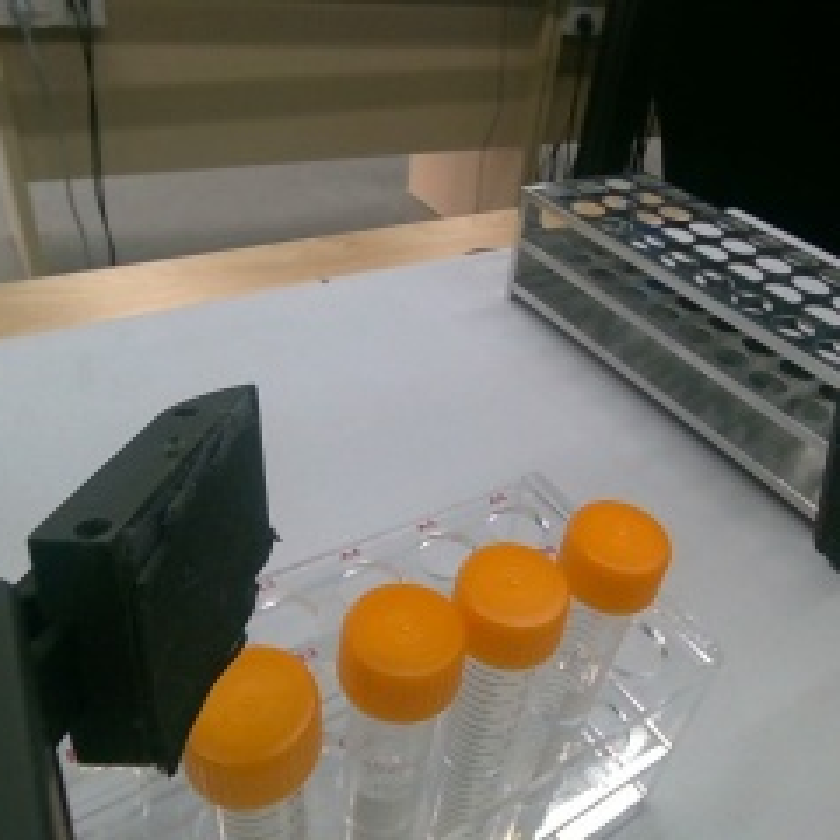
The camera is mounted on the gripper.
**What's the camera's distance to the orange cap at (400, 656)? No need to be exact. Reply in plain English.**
The depth at the orange cap at (400, 656) is 12 centimeters.

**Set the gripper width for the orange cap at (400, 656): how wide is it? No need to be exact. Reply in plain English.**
The span of the orange cap at (400, 656) from edge to edge is 2 centimeters.

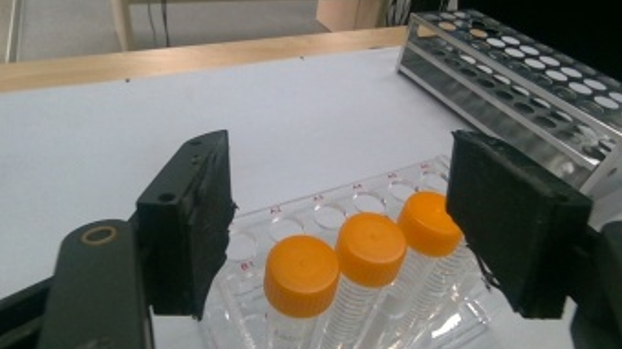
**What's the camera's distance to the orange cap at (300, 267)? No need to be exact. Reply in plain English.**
The depth at the orange cap at (300, 267) is 11 centimeters.

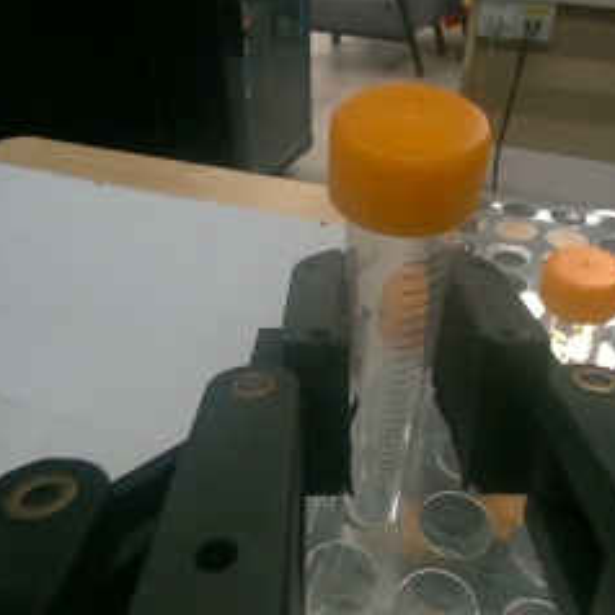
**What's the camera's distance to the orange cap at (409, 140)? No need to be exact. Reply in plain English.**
The depth at the orange cap at (409, 140) is 6 centimeters.

